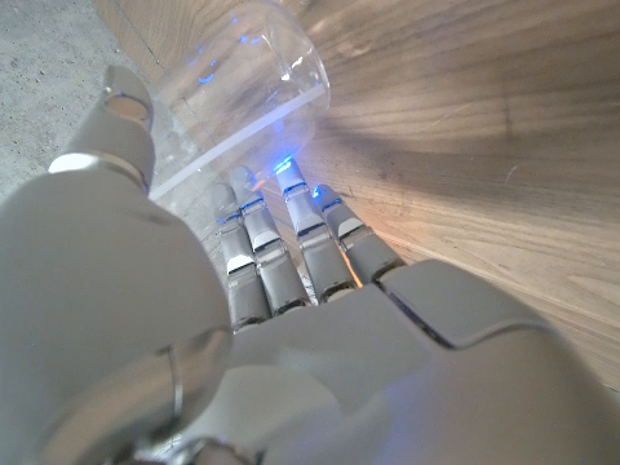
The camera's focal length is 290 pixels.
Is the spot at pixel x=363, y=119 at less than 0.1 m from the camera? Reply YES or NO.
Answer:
NO
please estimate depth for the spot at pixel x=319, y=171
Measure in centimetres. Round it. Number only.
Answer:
29
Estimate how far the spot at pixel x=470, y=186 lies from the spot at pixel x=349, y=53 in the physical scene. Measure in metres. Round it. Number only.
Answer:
0.09
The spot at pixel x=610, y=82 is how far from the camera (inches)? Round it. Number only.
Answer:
4
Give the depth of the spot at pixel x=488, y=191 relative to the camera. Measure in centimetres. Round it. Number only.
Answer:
16
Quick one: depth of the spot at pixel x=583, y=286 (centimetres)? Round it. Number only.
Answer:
16
